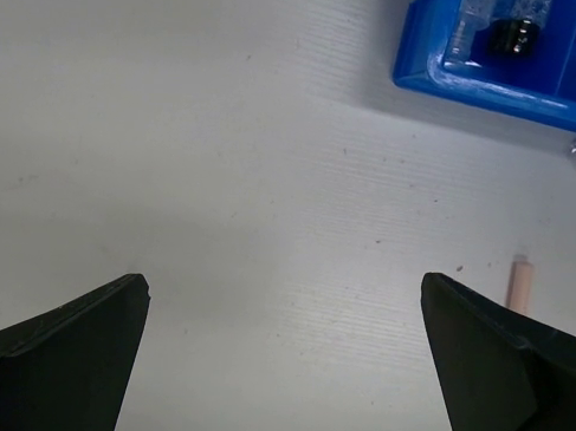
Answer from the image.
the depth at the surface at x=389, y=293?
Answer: 36.2 cm
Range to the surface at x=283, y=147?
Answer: 33.3 cm
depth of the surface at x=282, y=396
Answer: 37.5 cm
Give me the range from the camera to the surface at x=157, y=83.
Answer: 31.9 cm
